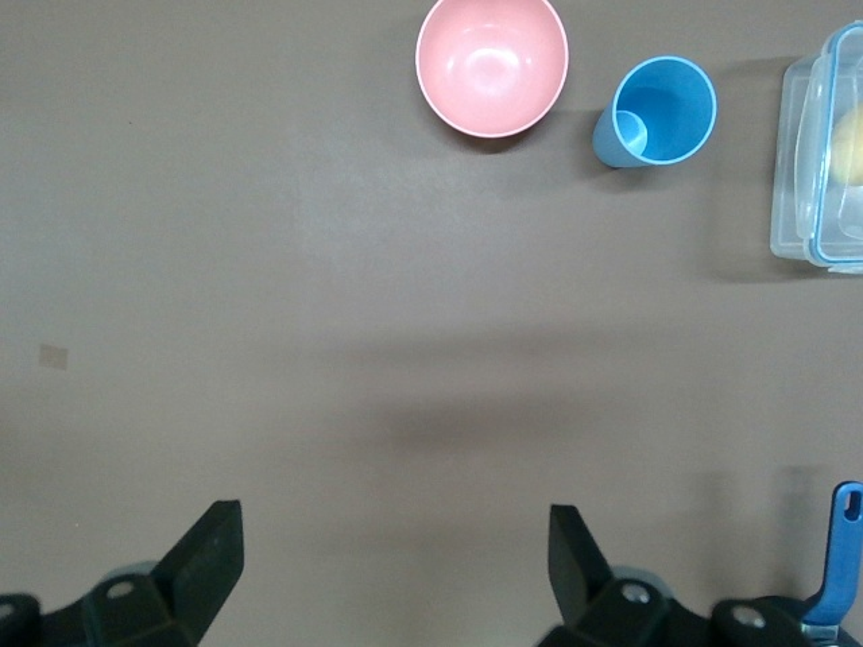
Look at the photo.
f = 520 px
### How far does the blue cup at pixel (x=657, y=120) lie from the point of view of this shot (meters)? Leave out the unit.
0.489

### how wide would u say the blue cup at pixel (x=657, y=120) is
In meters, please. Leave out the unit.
0.087

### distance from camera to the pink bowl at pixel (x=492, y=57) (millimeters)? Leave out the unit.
497

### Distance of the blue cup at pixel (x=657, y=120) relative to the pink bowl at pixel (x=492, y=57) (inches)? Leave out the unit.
6.6

